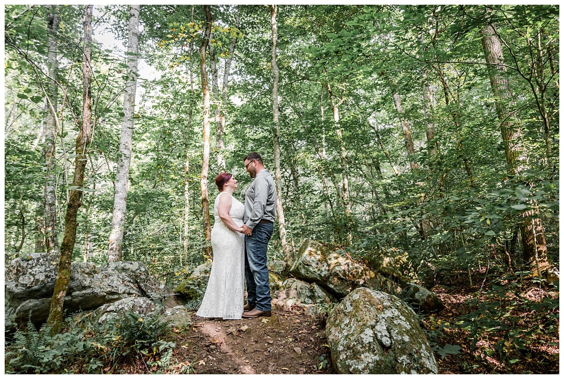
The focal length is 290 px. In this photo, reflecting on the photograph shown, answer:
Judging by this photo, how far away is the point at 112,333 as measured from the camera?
3.53m

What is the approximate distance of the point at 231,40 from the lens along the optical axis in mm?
13234

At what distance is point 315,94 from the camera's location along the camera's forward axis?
44.1 ft

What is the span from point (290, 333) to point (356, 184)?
922 centimetres

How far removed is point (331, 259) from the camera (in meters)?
6.46

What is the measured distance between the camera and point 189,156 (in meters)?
10.5

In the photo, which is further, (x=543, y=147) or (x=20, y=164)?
(x=20, y=164)

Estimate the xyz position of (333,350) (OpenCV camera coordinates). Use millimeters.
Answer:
(612, 1916, 3395)

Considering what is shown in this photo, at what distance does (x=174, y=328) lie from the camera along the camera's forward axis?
395 centimetres

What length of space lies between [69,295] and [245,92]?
27.1 ft

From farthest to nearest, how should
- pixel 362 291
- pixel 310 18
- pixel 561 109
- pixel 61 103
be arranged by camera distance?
pixel 310 18, pixel 61 103, pixel 362 291, pixel 561 109

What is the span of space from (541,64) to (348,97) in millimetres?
7671

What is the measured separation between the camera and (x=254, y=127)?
10.9 meters

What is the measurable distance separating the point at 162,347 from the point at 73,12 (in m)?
10.3

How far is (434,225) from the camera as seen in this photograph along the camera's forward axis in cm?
832

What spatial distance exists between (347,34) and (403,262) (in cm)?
549

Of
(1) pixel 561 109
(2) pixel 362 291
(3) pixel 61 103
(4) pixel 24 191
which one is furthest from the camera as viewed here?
(4) pixel 24 191

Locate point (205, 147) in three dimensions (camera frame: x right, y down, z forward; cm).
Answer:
(-191, -104, 709)

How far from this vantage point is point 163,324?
374 centimetres

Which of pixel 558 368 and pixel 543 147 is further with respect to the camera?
pixel 543 147

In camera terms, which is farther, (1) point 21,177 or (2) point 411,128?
(2) point 411,128

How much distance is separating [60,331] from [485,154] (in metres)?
8.32

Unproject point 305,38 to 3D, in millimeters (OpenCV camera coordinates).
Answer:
(954, -6185, 11711)
